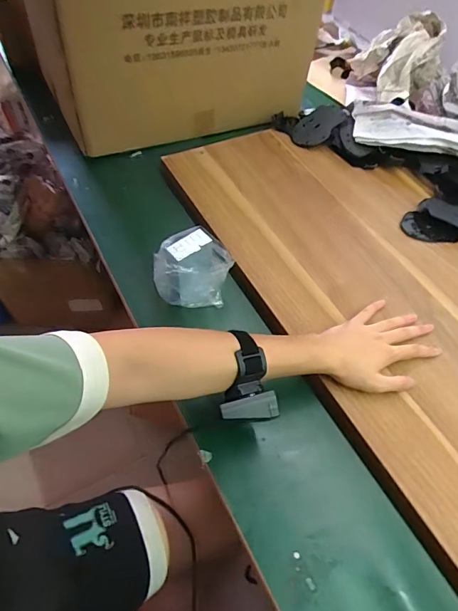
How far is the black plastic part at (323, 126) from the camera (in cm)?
85.3
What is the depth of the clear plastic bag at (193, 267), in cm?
60.2
